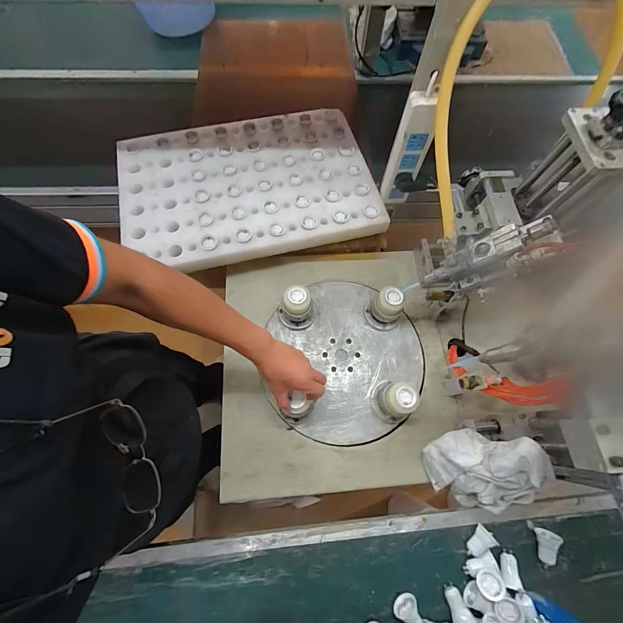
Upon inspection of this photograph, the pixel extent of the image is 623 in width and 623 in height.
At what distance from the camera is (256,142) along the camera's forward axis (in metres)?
0.716

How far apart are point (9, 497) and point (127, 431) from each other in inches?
5.56

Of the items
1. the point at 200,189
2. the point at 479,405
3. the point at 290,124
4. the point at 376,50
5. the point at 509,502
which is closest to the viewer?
the point at 509,502

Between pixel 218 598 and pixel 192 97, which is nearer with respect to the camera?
pixel 218 598

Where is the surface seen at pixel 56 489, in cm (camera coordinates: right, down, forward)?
(-18.4, 12.9, 21.5)

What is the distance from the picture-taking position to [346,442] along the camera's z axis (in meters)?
0.569

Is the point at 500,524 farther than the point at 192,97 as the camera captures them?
No

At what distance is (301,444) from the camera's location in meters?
0.565

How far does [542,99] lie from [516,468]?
1045 mm

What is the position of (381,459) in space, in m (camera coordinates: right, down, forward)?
(0.131, 0.277, 0.558)

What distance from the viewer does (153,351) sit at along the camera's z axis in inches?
17.15

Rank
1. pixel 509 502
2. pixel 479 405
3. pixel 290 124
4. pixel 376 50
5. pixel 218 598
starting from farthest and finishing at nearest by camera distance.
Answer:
pixel 376 50
pixel 290 124
pixel 479 405
pixel 509 502
pixel 218 598

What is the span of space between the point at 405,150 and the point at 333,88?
496 mm

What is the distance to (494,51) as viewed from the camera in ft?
3.376

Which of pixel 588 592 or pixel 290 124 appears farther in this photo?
pixel 290 124

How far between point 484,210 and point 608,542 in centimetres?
57.7

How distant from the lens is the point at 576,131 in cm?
40.7

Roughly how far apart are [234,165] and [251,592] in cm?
79.5

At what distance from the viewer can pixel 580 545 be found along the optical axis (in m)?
0.474

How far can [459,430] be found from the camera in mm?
530

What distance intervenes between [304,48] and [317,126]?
20.53 inches

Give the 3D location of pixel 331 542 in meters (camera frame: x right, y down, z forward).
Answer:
(0.032, 0.361, 0.465)

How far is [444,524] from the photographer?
18.54 inches
